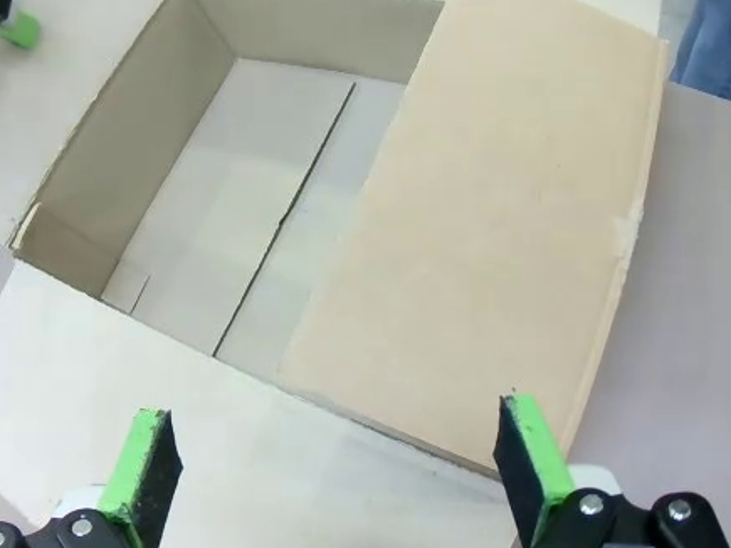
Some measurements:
| the point at <728, 189> observed depth | 36 cm |
| the point at <331, 422> → the point at <311, 313> length | 5 cm |
| the point at <311, 313> z distance from camera | 25 cm |
| distant one of the point at <370, 49>, the point at <394, 128> | The point at <370, 49> |
| estimated depth of the point at <582, 232> | 26 cm |
| the point at <331, 422> camera depth | 27 cm |
| viewer distance to the point at <504, 73> | 28 cm |
